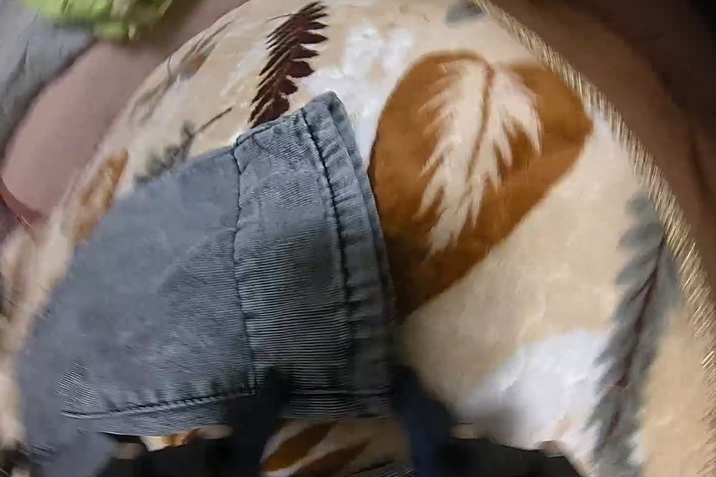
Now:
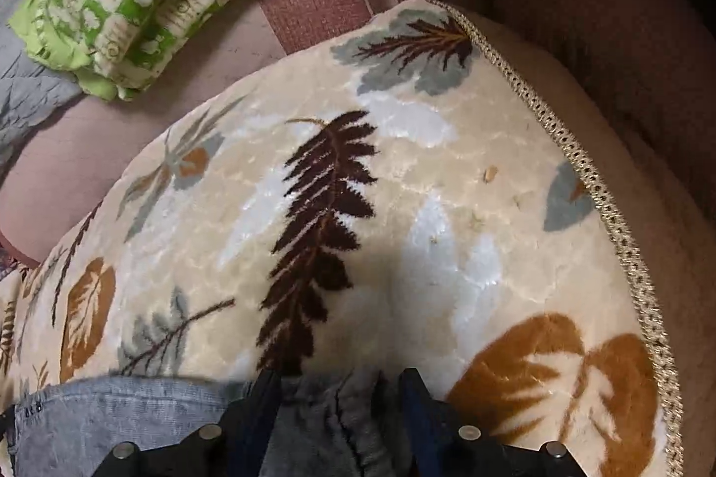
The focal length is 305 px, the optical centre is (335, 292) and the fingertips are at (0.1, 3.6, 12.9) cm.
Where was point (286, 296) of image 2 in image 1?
[269, 90]
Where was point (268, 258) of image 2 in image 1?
[255, 79]
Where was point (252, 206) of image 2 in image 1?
[242, 63]
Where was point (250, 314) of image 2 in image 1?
[243, 110]
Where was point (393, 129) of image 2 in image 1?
[340, 2]
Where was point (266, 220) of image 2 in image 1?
[254, 64]
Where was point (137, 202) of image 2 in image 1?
[147, 103]
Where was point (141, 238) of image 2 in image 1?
[153, 116]
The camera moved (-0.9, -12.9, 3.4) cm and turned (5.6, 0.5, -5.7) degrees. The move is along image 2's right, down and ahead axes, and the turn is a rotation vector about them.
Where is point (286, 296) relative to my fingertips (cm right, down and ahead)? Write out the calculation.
Match in image 1: (269, 90)
Lens distortion: too large to triangulate
Estimated depth ≈ 15.1 cm
Right of the camera = (x - centre x) * depth / focal length = (286 - 335) * 15.1 / 305 = -2.4 cm
Down from the camera = (y - centre y) * depth / focal length = (296 - 292) * 15.1 / 305 = 0.2 cm
Offset = (right, down, depth) - fingertips = (-2.4, 0.2, 15.1) - (0.1, 3.6, 12.9) = (-2.5, -3.4, 2.2) cm
If I closed now, would that point be between the fingertips? no
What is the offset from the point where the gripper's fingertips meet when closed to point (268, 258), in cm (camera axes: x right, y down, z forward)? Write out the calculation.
Match in image 1: (255, 79)
Lens distortion: too large to triangulate
Estimated depth ≈ 16.2 cm
Right of the camera ≈ -3.7 cm
Down from the camera ≈ -1.9 cm
Offset = (right, down, depth) - fingertips = (-3.7, -1.9, 16.2) - (0.1, 3.6, 12.9) = (-3.8, -5.5, 3.3) cm
If I closed now, would that point be between the fingertips? no
